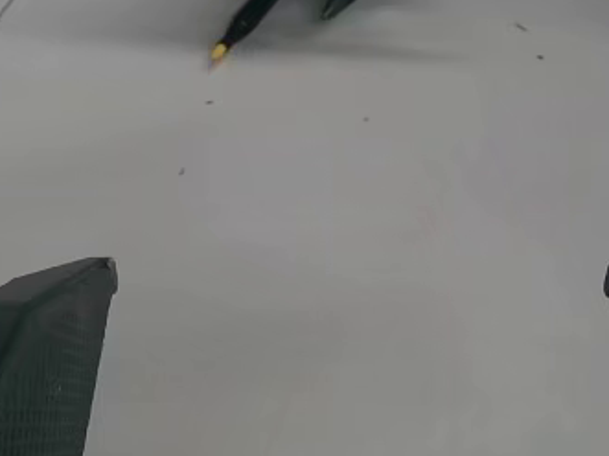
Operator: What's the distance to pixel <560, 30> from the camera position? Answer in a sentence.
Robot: Seen from the camera, pixel <560, 30> lies at a depth of 26.4 centimetres.
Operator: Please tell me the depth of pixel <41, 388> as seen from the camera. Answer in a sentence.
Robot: The camera's distance to pixel <41, 388> comes out to 7.5 centimetres.
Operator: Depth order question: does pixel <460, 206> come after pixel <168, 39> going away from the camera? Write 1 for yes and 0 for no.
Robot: 0
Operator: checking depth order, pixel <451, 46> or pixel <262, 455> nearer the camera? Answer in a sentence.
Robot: From the camera's viewpoint, the closer of pixel <451, 46> and pixel <262, 455> is pixel <262, 455>.
